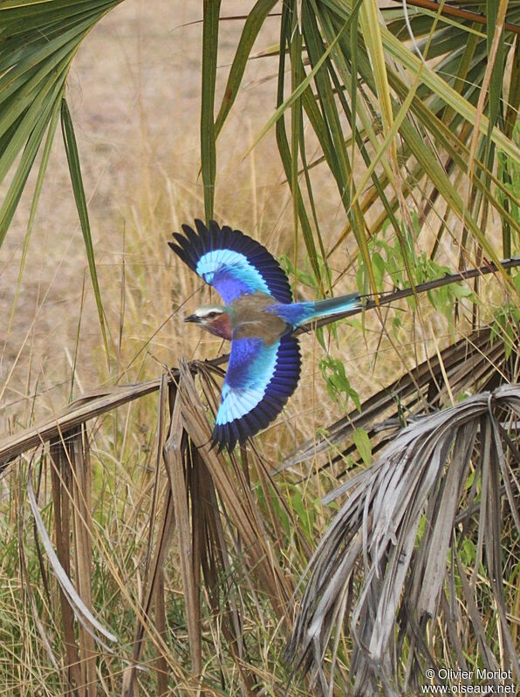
depth of the lilac-breasted roller at (250, 324)
[A] 2.67 m
[B] 0.82 m
[C] 1.48 m
[D] 4.81 m
A
Please tell me how long the green leaf at (82, 208) is.
[A] 0.59 m
[B] 0.83 m
[C] 0.30 m
[D] 0.42 m
D
